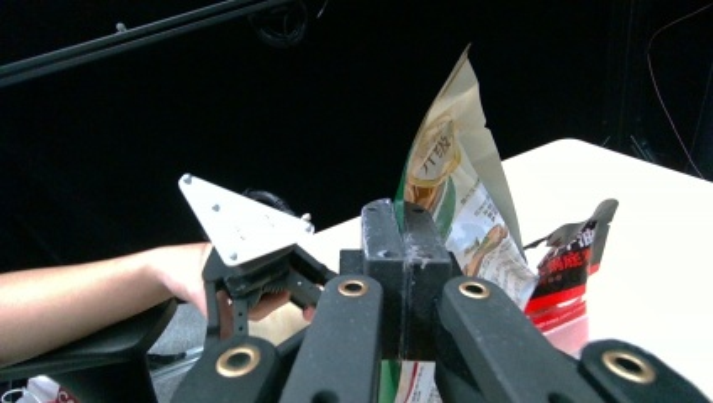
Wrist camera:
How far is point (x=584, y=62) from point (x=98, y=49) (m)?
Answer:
Around 1.392 m, point to point.
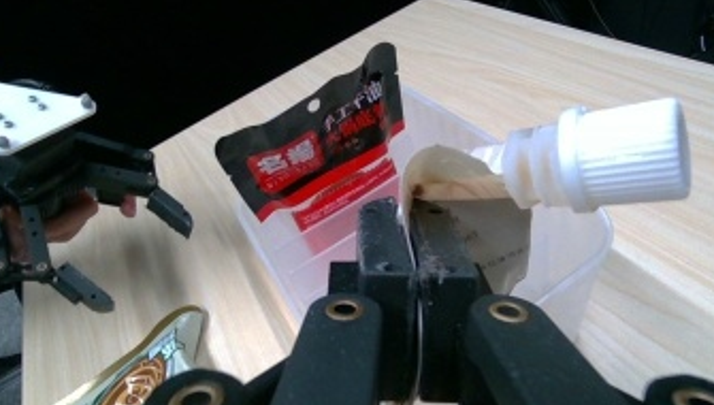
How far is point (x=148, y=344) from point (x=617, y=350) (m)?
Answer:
Around 0.303 m, point to point.
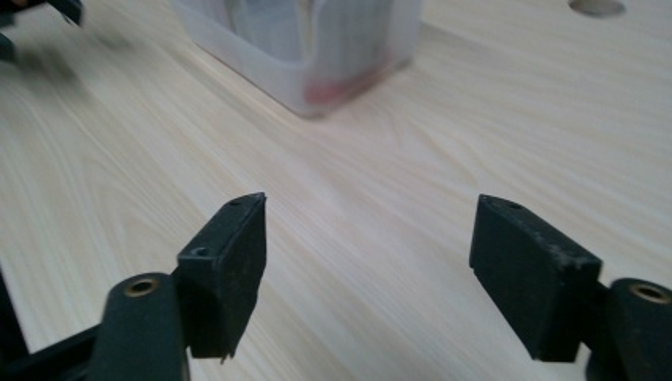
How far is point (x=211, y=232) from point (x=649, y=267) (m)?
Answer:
Around 0.212 m, point to point.
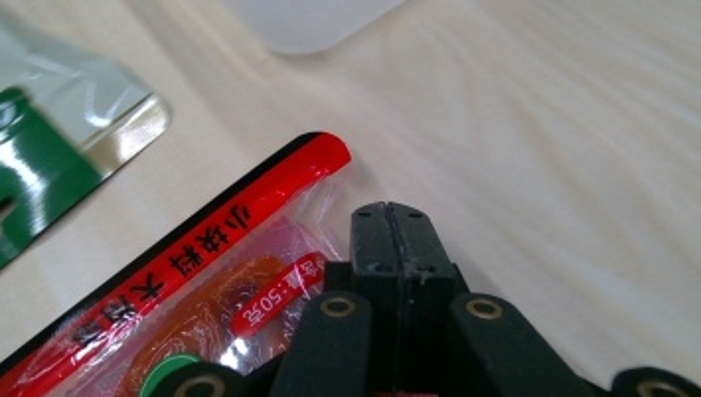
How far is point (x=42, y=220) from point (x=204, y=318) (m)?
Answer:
Around 0.062 m, point to point.
